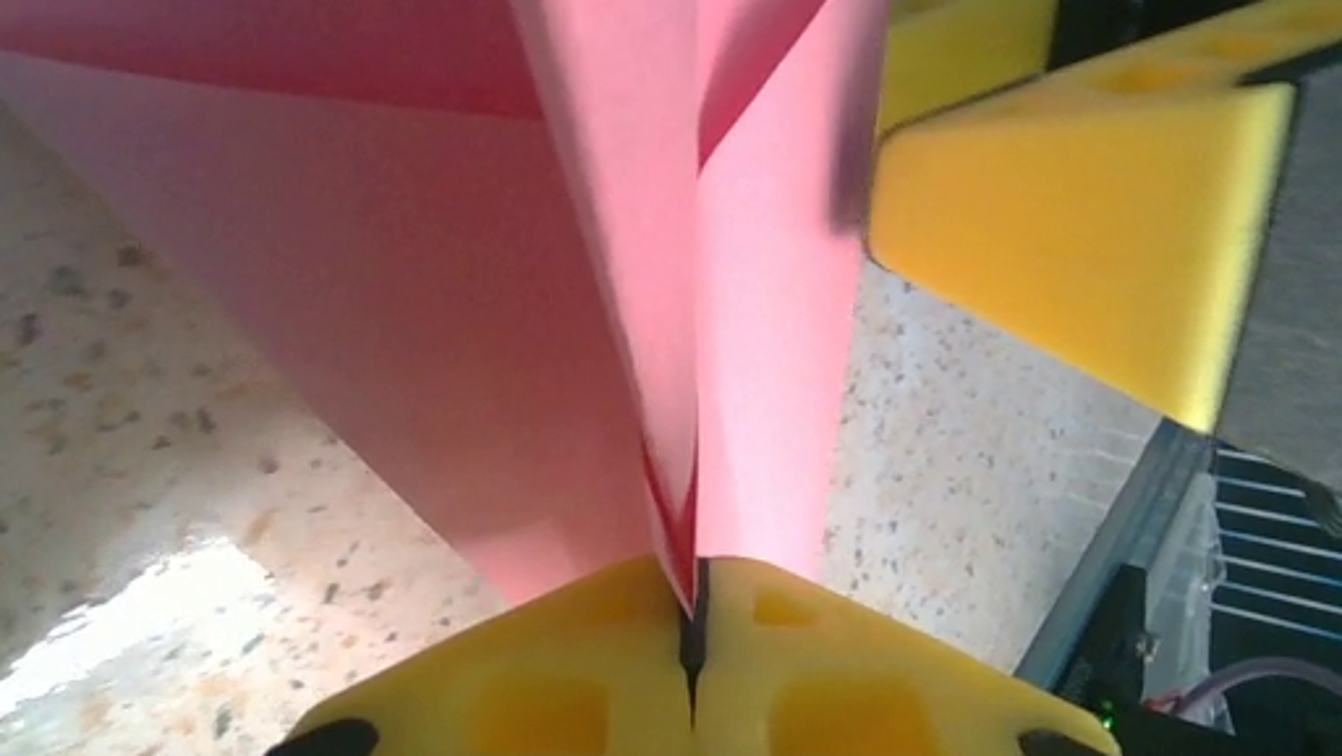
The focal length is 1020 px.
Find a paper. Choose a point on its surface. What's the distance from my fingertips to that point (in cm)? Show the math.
Where the fingertips would meet: at (696, 613), depth ≈ 9.3 cm
Paper: at (516, 260), depth ≈ 8.9 cm
Forward = object depth - fingertip depth = 8.9 - 9.3 = -0.4 cm
Right of the fingertips ≈ -1.6 cm
Down from the fingertips ≈ -3.2 cm
Total distance = sqrt(forward^2 + right^2 + down^2) = sqrt((-0.4)^2 + (-1.6)^2 + (-3.2)^2) = 3.6 cm
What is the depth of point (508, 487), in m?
0.108
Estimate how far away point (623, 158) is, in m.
0.065
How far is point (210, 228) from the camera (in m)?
0.092
